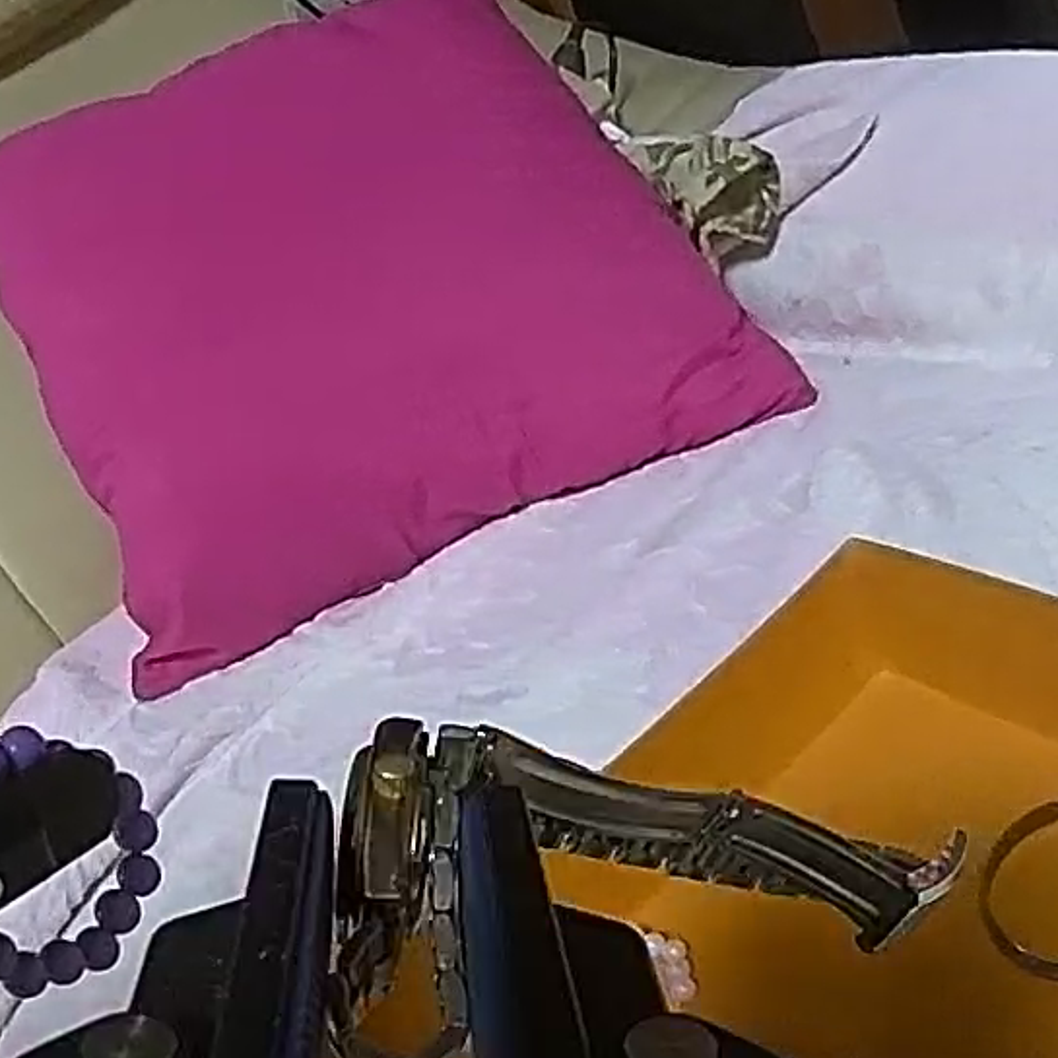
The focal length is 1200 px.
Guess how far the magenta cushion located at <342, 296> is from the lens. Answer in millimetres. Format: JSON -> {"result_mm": 631}
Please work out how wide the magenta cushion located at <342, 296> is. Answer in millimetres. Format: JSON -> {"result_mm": 364}
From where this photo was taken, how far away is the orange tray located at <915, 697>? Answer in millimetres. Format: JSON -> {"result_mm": 385}
